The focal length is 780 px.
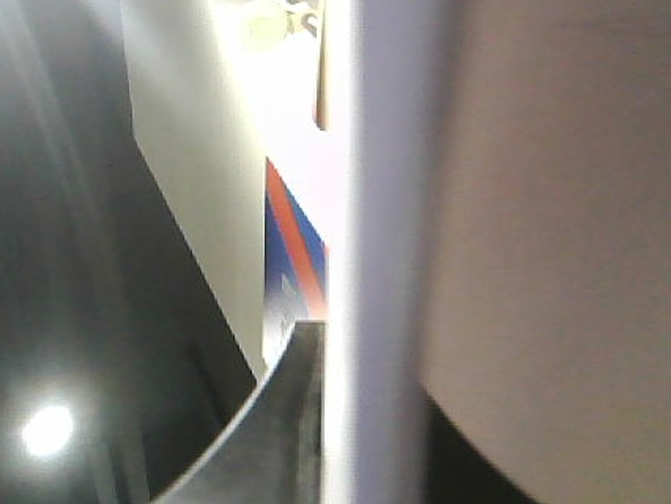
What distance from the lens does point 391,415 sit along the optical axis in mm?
90

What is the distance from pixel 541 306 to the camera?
364 mm

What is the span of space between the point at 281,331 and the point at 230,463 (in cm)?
122.6

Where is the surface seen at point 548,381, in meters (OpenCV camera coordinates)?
(0.100, 0.060, 0.374)

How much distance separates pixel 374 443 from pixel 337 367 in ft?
0.041

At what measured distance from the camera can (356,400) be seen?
94mm

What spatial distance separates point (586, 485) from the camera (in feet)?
1.241

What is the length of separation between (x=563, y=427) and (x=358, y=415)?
31.3cm

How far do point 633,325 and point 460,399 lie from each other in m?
0.079

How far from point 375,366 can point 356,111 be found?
41 mm

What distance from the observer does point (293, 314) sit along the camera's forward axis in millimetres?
1230

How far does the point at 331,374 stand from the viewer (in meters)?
0.098

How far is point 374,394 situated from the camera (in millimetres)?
92

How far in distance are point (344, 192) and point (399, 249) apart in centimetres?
1.0

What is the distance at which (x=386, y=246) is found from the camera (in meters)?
0.068

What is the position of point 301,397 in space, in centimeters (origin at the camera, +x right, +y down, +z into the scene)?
(-0.4, 1.7, 9.3)

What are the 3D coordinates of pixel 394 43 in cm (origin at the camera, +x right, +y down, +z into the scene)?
(0.4, -1.6, 5.7)

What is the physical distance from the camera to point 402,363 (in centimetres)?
9.4
